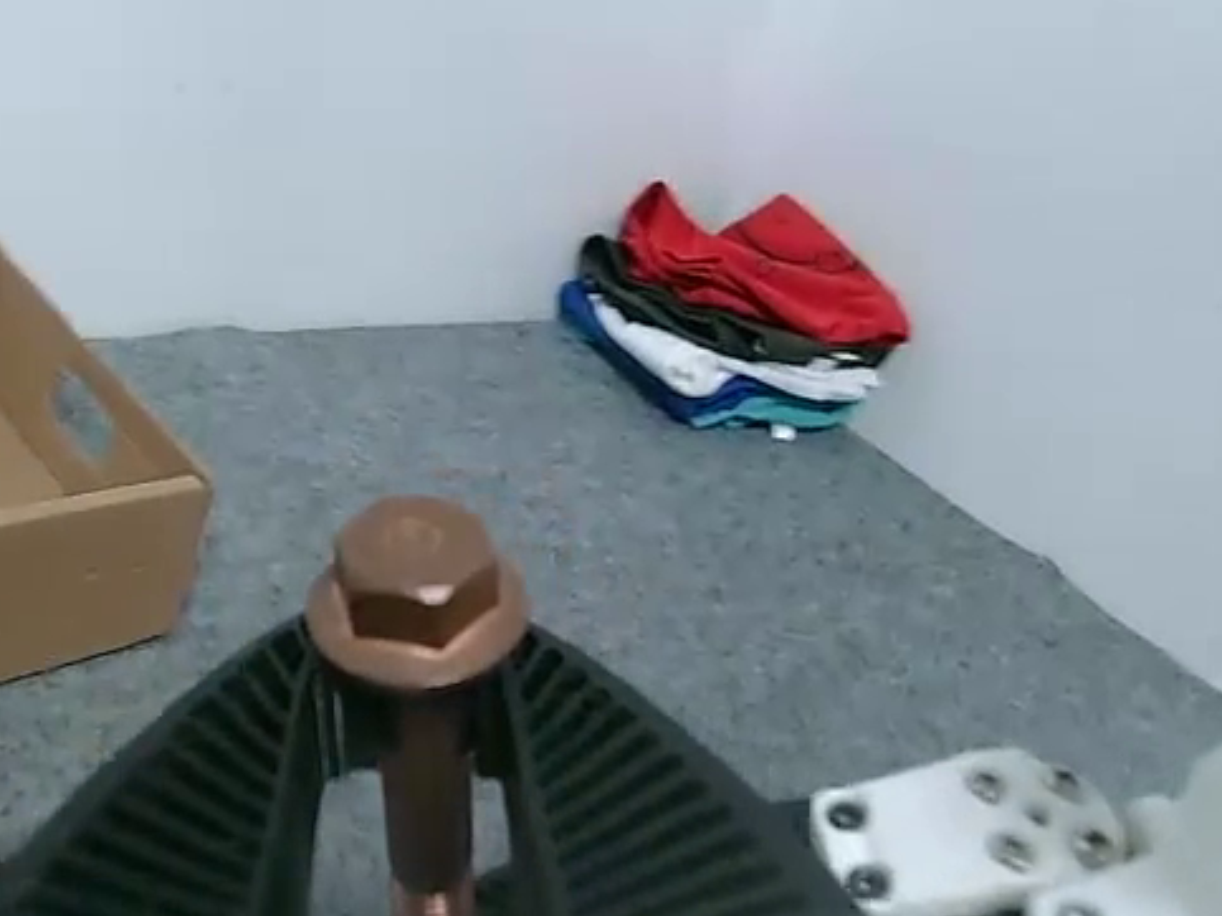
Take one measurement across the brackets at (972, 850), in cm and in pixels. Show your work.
True span: about 2.1 cm
Endpoints: (949, 761), (989, 912)
Apparent span = sqrt((989 - 949)^2 + (912 - 761)^2) = 156 px
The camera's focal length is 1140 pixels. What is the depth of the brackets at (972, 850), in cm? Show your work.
Distance = focal length * true span / apparent span = 1140 * 2.1 / 156 = 15.3 cm
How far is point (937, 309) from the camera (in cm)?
72.2
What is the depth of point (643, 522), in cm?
58.4
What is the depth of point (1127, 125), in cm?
62.4
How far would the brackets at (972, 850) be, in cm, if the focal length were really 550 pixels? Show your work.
Distance = focal length * true span / apparent span = 550 * 2.1 / 156 = 7.4 cm
